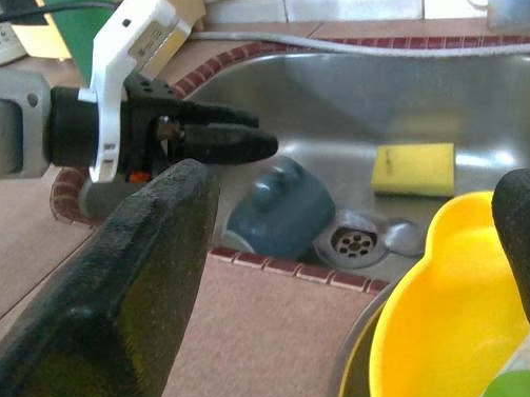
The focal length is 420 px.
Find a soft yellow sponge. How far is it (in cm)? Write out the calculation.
Pixel: (416, 169)
Edge pixels: (373, 169), (453, 169)
Apparent size = 453 - 373 = 80 px
True size ≈ 9.3 cm
Distance = focal length * true size / apparent size = 420 * 9.3 / 80 = 48.8 cm
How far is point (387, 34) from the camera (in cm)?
50.8
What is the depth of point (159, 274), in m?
0.067
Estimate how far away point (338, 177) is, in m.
0.549
